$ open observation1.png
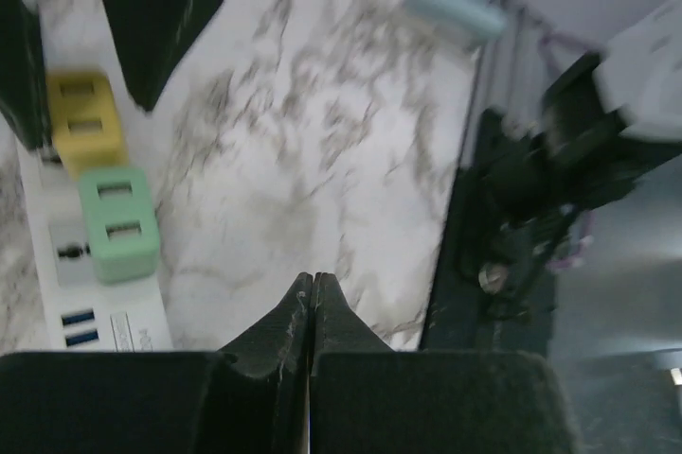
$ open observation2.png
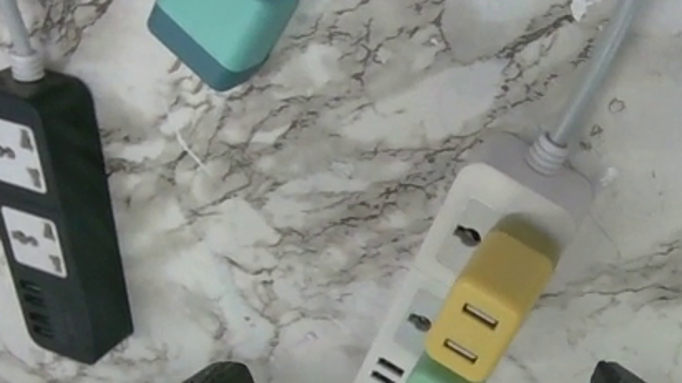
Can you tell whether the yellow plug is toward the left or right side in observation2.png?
Right
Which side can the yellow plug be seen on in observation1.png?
Left
